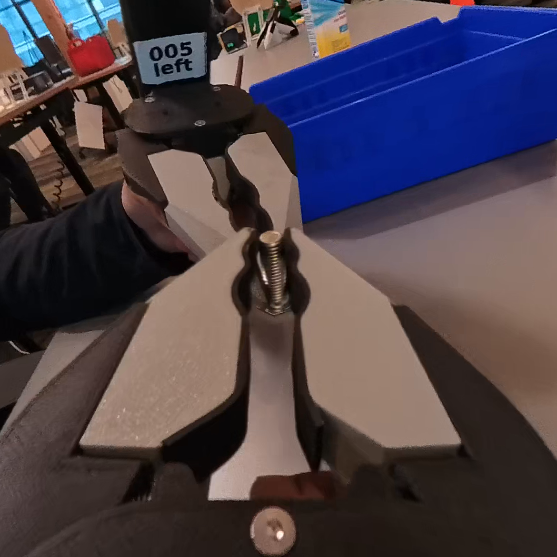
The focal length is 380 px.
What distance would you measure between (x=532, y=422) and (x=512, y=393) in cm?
1.7

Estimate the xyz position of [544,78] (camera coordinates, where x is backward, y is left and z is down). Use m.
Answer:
(-0.323, -0.223, -0.170)

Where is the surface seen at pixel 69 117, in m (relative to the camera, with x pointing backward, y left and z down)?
(-4.436, 2.487, -1.915)

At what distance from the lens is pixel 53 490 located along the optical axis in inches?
2.27

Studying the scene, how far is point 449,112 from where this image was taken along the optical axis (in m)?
0.330

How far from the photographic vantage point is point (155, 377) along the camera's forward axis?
76 mm

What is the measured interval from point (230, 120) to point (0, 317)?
0.316 meters

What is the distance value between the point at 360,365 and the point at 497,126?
35.9cm

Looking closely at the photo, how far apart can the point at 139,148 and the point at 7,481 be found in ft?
0.564

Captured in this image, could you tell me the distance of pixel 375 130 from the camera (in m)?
0.331

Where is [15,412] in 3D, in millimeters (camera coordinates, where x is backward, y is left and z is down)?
(-303, 209, 105)

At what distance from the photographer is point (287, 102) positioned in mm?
497

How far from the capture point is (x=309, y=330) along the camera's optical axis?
8.9cm

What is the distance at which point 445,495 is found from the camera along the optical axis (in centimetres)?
5.9

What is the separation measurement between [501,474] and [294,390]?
3.7 centimetres

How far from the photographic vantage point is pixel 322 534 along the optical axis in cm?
5.1

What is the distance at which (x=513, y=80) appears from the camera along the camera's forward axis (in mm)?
320
